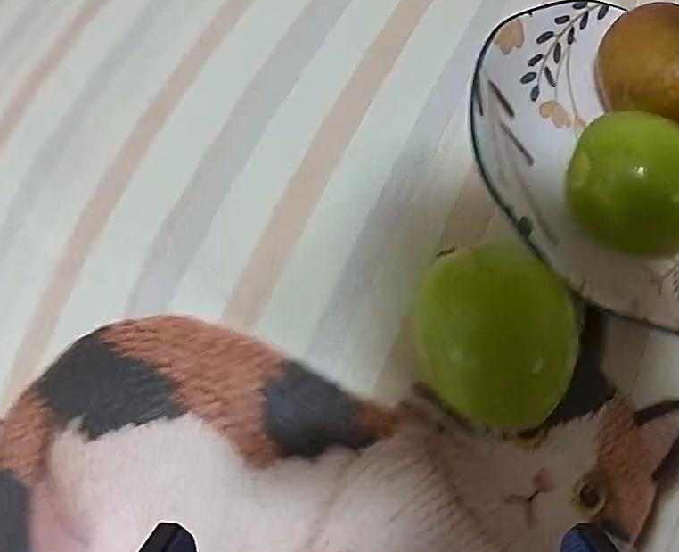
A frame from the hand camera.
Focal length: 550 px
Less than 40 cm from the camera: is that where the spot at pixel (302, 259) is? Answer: Yes.
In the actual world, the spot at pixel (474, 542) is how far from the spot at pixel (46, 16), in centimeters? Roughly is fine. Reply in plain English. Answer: Roughly 34 cm in a straight line.
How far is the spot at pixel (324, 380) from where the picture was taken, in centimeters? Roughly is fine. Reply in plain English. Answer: It's about 20 cm away.
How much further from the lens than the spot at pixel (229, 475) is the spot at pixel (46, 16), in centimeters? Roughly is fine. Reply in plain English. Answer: The spot at pixel (46, 16) sits 7 cm further back.
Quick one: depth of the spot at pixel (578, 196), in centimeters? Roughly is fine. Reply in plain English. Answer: Estimated at 18 cm.
